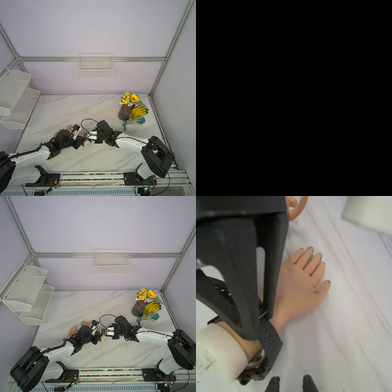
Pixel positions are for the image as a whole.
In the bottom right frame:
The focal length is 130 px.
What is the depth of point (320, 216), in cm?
32.9
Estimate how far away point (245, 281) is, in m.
0.065
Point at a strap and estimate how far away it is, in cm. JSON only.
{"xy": [270, 336], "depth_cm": 11.7}
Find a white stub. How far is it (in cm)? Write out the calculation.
Position in the image: (219, 350)
Edges: (201, 330), (238, 376)
Apparent size = sqrt((238 - 201)^2 + (376 - 330)^2) = 59 px
True size: about 4.4 cm
Distance from the camera = focal length * true size / apparent size = 130 * 4.4 / 59 = 9.7 cm
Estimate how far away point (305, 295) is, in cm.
18.4
